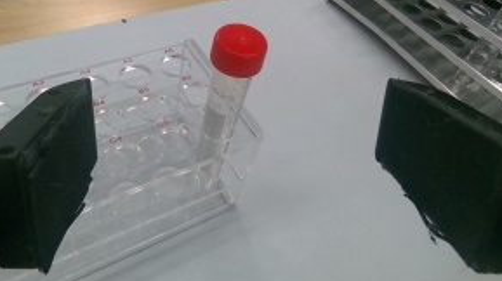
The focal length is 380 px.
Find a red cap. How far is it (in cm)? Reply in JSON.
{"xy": [240, 42], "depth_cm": 14.3}
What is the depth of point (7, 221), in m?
0.07
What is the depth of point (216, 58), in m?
0.14
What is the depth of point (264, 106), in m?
0.30
